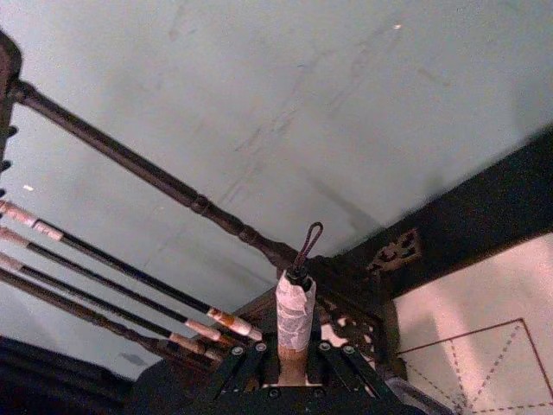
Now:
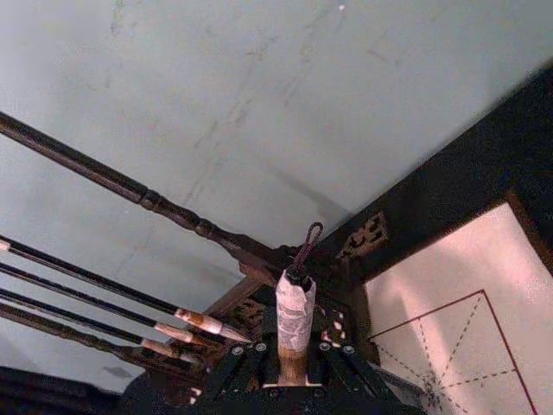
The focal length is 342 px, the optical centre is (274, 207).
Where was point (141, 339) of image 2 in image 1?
[170, 333]
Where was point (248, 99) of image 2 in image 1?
[293, 109]
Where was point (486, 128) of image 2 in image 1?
[533, 154]
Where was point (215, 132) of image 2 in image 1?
[257, 138]
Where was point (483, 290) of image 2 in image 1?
[522, 319]
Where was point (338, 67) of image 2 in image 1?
[386, 83]
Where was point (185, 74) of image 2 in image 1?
[235, 82]
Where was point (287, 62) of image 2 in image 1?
[336, 76]
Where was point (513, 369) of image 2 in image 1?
[550, 403]
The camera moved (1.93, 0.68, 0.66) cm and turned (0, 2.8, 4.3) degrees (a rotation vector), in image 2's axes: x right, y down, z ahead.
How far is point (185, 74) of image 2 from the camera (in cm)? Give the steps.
In image 1: (235, 82)
Lens distortion: small
Corrected for the turn = (235, 82) rotated by (0, -2.8, -4.3) degrees = (209, 85)
Shift in x = 209 - 185 = 24 px
Pixels from centre = 209 - 274 = -65 px
Depth = (focal length * move right - pixels from centre * move ahead) / shift = (342 * 1.93 - (-65) * 0.66) / 24 = (660.06 - (-42.9)) / 24 = 702.96 / 24 = 29.3 cm
